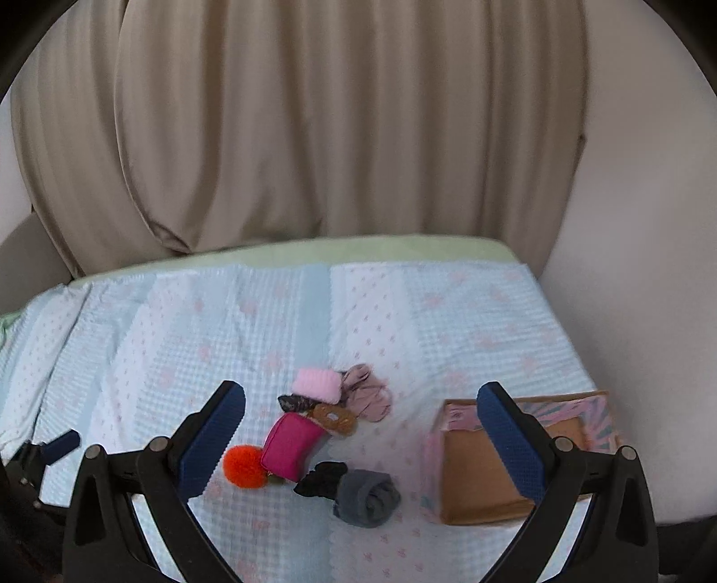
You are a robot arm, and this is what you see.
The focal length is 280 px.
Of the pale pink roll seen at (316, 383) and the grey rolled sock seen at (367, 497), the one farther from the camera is the pale pink roll.
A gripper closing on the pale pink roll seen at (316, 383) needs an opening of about 4.6 cm.
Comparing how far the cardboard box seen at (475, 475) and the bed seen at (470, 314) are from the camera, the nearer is the cardboard box.
